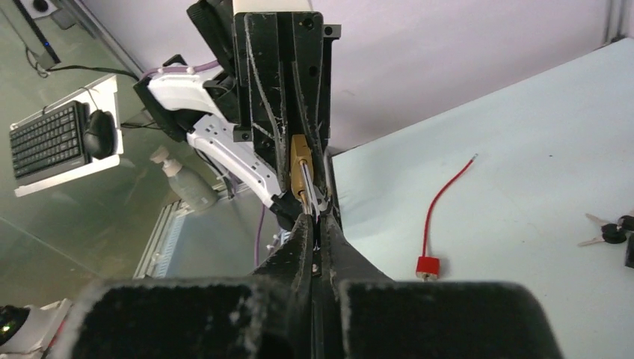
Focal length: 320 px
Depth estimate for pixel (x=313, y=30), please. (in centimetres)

I'd say 21.6 centimetres.

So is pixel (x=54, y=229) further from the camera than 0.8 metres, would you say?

Yep.

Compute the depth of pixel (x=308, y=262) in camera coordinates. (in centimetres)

Somewhere near 8.9 centimetres.

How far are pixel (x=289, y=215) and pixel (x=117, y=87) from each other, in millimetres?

472 millimetres

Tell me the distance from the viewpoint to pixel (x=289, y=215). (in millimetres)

Depth: 568 millimetres.

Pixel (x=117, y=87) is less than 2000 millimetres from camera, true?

Yep.

